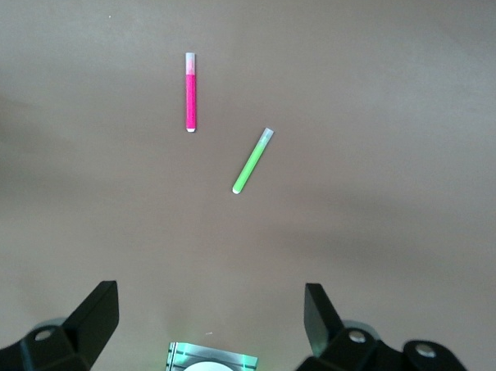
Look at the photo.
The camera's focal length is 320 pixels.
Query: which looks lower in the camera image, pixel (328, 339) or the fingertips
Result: pixel (328, 339)
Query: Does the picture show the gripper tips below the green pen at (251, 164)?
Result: yes
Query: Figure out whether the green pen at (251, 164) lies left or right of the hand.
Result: right
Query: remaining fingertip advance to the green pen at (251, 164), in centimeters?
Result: about 41.7 cm
